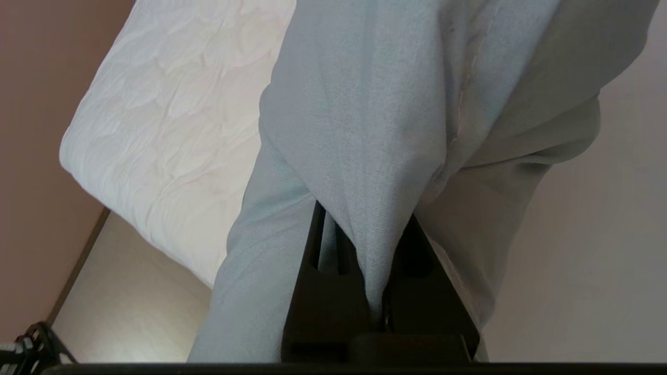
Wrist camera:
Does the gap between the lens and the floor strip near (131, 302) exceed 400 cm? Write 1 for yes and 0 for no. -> 0
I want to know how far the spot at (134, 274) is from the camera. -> The spot at (134, 274) sits about 171 cm away.
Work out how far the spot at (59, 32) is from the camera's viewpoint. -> That's 177 cm.
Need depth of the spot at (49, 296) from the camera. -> Depth: 188 cm.
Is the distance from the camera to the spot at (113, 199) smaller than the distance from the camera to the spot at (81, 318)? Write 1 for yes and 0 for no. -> 1
